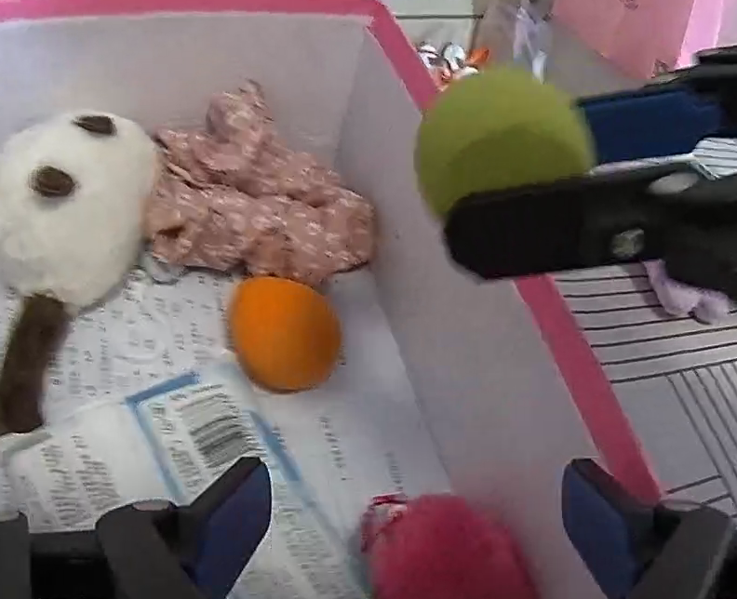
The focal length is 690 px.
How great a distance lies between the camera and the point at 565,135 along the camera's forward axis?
13.4cm

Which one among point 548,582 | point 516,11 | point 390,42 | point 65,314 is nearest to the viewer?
point 548,582

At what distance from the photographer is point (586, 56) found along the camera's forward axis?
45.09 inches

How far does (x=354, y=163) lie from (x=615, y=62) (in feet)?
2.767

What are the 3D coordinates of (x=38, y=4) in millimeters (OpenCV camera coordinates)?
(-136, -120, 243)

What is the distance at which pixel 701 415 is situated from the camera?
31.3cm

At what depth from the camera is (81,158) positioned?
0.246 meters

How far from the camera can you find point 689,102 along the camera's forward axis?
157 millimetres

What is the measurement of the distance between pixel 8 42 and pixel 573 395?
25.5 cm

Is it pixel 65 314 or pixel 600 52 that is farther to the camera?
pixel 600 52

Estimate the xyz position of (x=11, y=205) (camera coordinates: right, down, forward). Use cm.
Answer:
(-13.3, -3.5, 23.3)

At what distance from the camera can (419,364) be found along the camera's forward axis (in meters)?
0.280

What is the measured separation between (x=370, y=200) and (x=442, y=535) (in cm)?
16.0

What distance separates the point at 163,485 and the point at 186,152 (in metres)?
0.145

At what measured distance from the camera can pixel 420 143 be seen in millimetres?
147

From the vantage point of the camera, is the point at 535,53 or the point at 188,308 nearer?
the point at 188,308

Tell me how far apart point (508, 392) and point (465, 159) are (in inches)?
3.92

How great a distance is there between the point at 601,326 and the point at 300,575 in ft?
0.682

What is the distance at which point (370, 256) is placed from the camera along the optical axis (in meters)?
0.310

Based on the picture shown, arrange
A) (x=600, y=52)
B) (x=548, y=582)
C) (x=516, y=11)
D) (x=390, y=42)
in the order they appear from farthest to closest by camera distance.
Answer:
(x=516, y=11) > (x=600, y=52) > (x=390, y=42) > (x=548, y=582)

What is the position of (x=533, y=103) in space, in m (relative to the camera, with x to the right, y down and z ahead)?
(0.033, -0.040, 0.135)

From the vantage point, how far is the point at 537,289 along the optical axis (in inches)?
7.89

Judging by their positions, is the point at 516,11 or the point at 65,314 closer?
the point at 65,314
